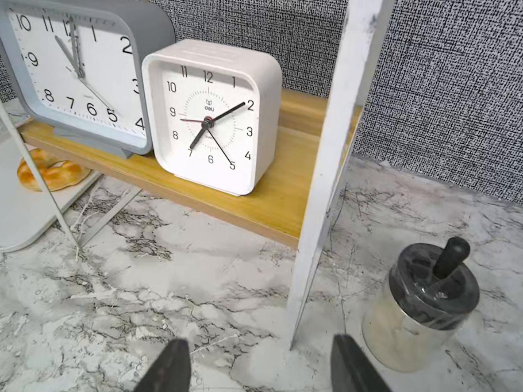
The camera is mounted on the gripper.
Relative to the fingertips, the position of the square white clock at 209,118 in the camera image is higher.
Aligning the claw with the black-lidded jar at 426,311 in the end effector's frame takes 12.7 cm right and 9.6 cm down.
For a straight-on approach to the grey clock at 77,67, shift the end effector 14.5 cm left and 6.3 cm up.
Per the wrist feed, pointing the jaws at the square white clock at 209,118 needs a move up.
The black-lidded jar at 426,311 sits 19.1 cm from the gripper's fingertips.
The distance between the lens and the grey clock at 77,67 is 23.1 cm.
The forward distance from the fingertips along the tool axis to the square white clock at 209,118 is 14.1 cm.
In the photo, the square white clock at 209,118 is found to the left of the gripper.
